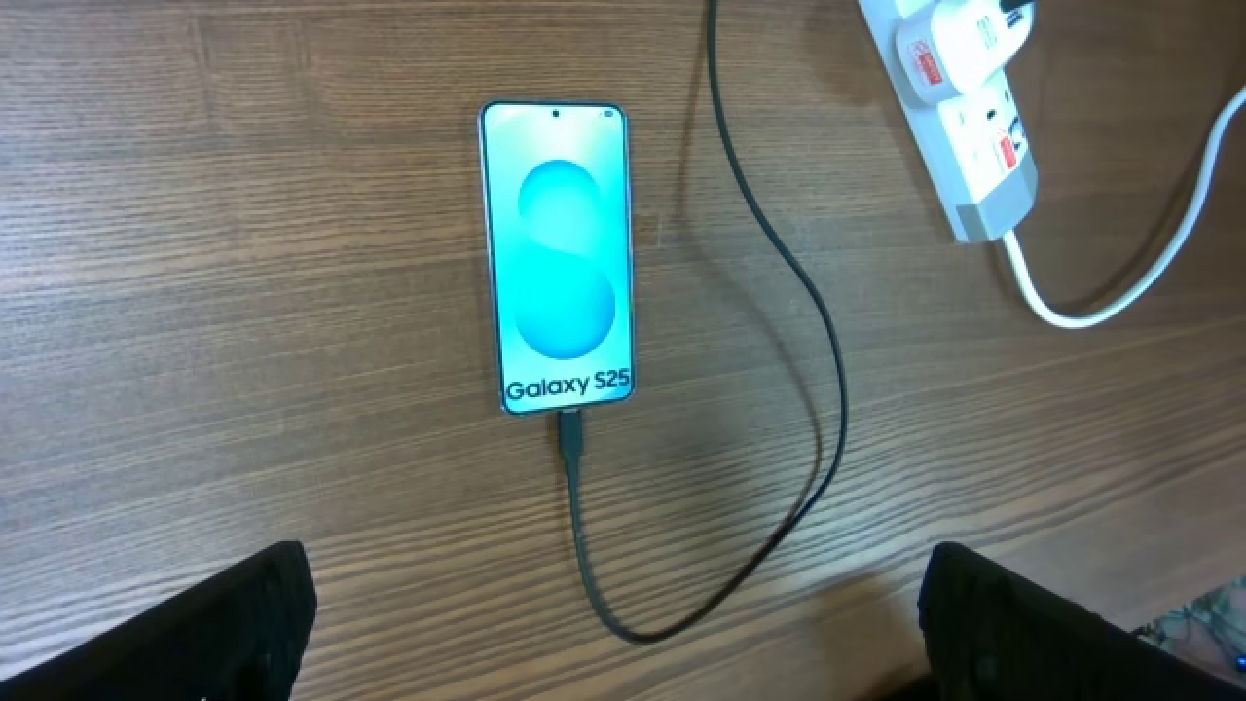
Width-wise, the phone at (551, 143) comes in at 6.9 cm.
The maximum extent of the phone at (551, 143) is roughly 14.4 cm.
